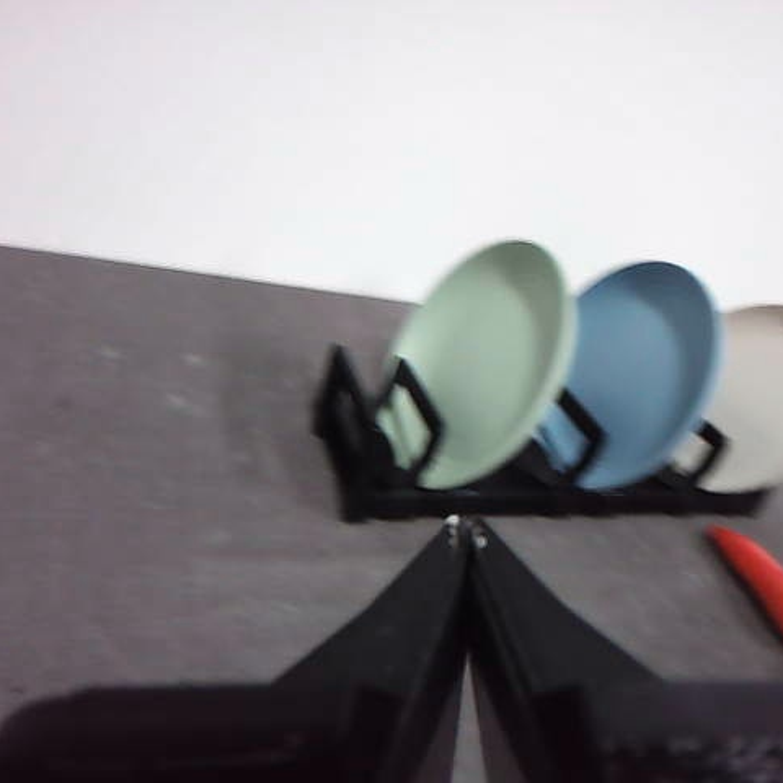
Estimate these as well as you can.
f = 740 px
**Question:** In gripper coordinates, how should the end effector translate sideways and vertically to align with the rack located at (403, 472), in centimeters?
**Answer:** 4.6 cm to the left, 17.4 cm down.

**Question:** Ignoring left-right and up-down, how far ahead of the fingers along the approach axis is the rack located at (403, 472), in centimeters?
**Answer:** Approximately 37.6 cm.

